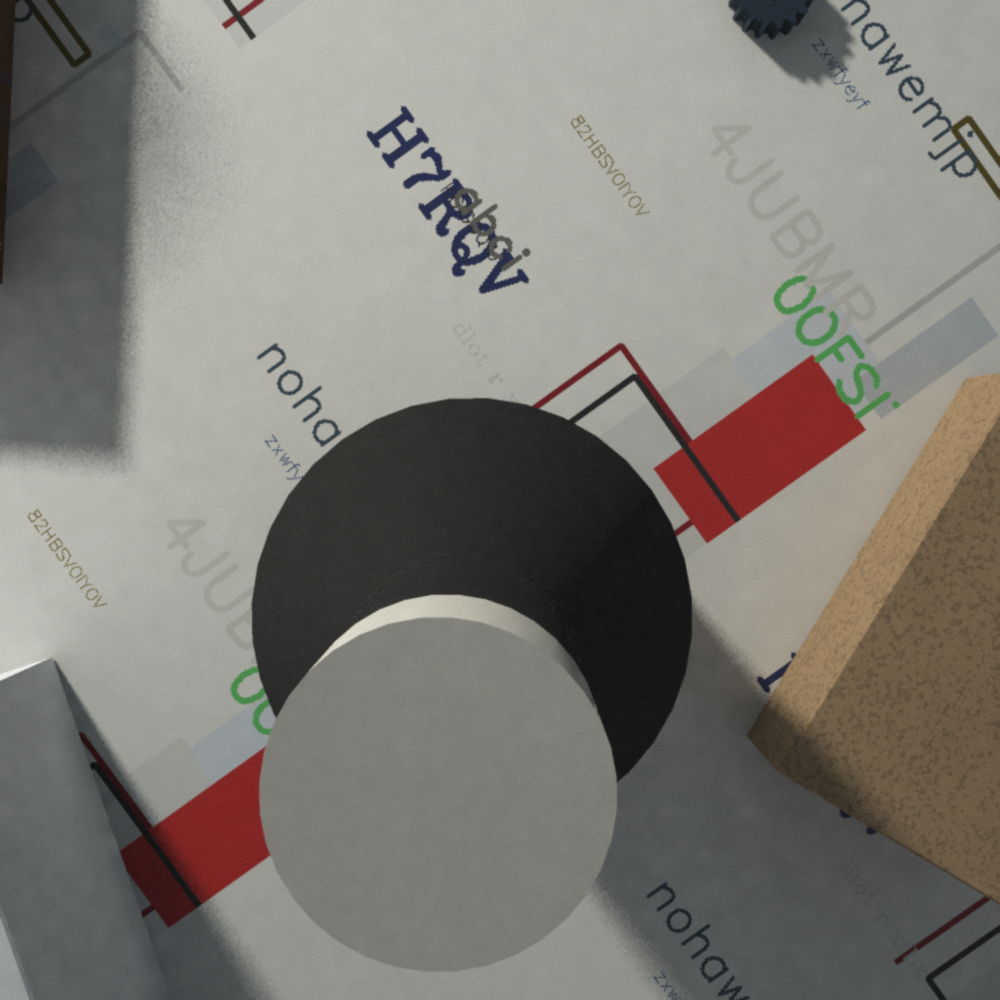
How long would a straight line from the bottle at (459,702) to the surface at (960,437) be?
a. 44 centimetres
b. 31 centimetres
c. 64 centimetres
d. 21 centimetres
=> b. 31 centimetres
Say the depth of the surface at (523,745).
a. 8 centimetres
b. 5 centimetres
c. 11 centimetres
=> c. 11 centimetres
Depth of the bottle at (459,702) from the viewer?
a. 46 centimetres
b. 11 centimetres
c. 22 centimetres
d. 5 centimetres
=> b. 11 centimetres
What's the range from the camera to the surface at (510,808)?
a. 24 centimetres
b. 16 centimetres
c. 11 centimetres
d. 7 centimetres
=> c. 11 centimetres
Distance of the surface at (795,631) from the lens?
a. 302 centimetres
b. 41 centimetres
c. 155 centimetres
d. 80 centimetres
=> b. 41 centimetres
